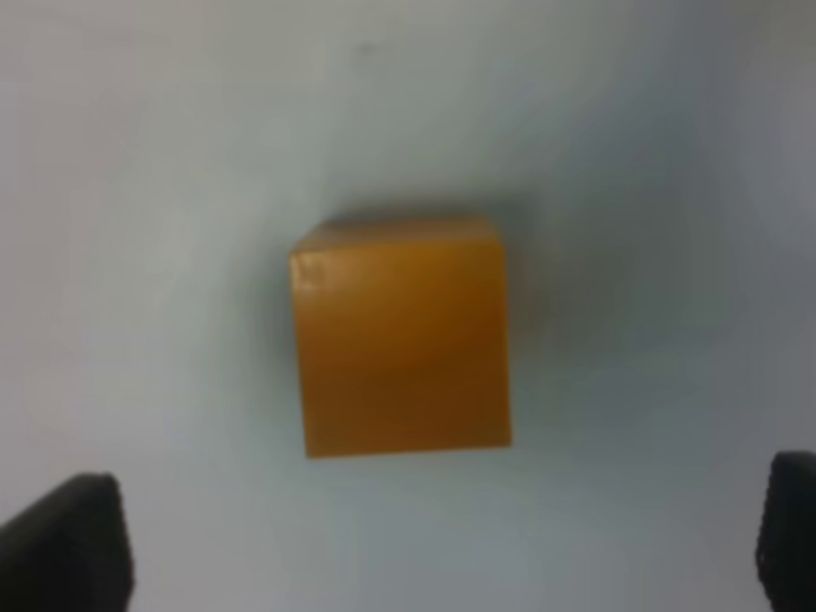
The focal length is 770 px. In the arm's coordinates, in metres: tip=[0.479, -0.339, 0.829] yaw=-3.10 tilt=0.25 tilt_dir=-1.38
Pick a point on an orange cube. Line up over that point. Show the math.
Orange cube: at (402, 337)
Where the gripper would land: (424, 446)
Gap right in the image ~ -0.005 m
Gap up in the image ~ 0.021 m
Image right, in the arm's axes = (cos(yaw), sin(yaw)) = (cos(-3.10), sin(-3.10)) = (-0.999, -0.042)
Image up, in the arm's axes = (-sin(yaw), cos(yaw)) = (0.042, -0.999)
Move = gap right * image right + gap up * image up = -0.005 * (-0.999, -0.042) + 0.021 * (0.042, -0.999) = (0.006, -0.021) m
Target = tip + move = (0.479, -0.339) + (0.006, -0.021) = (0.485, -0.360) m
Distance to move = sqrt(0.006**2 + (-0.021)**2) = 0.022 m
Lined up already (within 0.02 m)? 0.022 >= 0.02, so no
